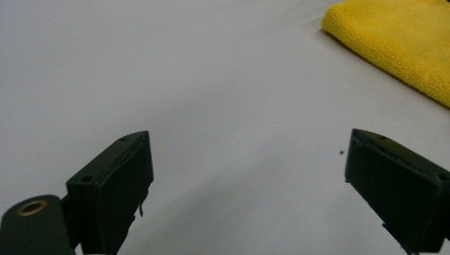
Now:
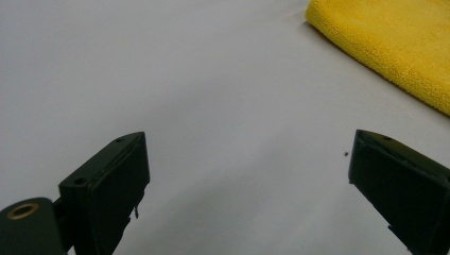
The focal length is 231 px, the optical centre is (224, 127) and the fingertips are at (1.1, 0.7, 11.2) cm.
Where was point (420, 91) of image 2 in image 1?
[442, 95]
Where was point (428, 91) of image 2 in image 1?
[449, 95]
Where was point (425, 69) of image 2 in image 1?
[444, 73]
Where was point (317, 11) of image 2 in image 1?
[335, 19]
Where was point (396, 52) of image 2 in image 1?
[415, 57]
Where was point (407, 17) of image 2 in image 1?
[420, 24]
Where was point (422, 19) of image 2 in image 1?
[435, 26]
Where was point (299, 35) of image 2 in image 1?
[315, 41]
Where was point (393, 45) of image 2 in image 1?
[411, 50]
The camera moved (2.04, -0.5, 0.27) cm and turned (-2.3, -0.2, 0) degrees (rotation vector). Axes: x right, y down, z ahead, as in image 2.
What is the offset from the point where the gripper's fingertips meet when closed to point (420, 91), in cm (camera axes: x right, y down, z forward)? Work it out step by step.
Same point in image 1: (442, 95)
Lens distortion: small
Without the rotation = (442, 95) rotated by (2.3, 0.2, 0) degrees = (445, 85)
Parallax in x = 445 - 420 = 25 px
Pixels from centre = 445 - 224 = 221 px
Depth = (focal length * move right - pixels from centre * move ahead) / parallax = (231 * 2.04 - 221 * 0.27) / 25 = (471.24 - 59.67) / 25 = 411.57 / 25 = 16.5 cm
Right of the camera: about 14.3 cm
Down from the camera: about -2.5 cm
From the fingertips = (right, down, depth) - fingertips = (14.3, -2.5, 16.5) - (1.1, 0.7, 11.2) = (13.2, -3.2, 5.3) cm
Would the fingertips close on that exact spot? no
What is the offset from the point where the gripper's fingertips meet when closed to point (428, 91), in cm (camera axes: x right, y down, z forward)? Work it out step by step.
Same point in image 1: (449, 95)
Lens distortion: small
Without the rotation = (449, 95) rotated by (2.3, 0.2, 0) degrees = (452, 85)
Parallax in x = 452 - 428 = 24 px
Pixels from centre = 452 - 224 = 228 px
Depth = (focal length * move right - pixels from centre * move ahead) / parallax = (231 * 2.04 - 228 * 0.27) / 24 = (471.24 - 61.56) / 24 = 409.68 / 24 = 17.1 cm
Right of the camera: about 15.3 cm
Down from the camera: about -2.6 cm
From the fingertips = (right, down, depth) - fingertips = (15.3, -2.6, 17.1) - (1.1, 0.7, 11.2) = (14.2, -3.3, 5.9) cm
Would the fingertips close on that exact spot? no
